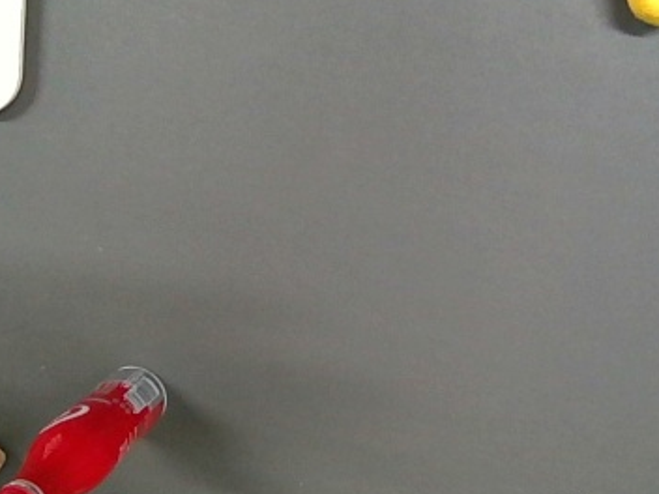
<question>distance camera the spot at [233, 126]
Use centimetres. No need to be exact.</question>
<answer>Approx. 54 cm.</answer>
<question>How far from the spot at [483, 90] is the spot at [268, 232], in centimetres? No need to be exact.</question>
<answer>Approx. 19 cm.</answer>
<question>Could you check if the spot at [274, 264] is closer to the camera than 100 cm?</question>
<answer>Yes.</answer>
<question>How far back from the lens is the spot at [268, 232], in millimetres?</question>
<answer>Approx. 549 mm.</answer>
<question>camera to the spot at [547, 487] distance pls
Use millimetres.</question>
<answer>Approx. 561 mm.</answer>
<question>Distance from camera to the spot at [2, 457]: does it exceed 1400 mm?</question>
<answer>No.</answer>
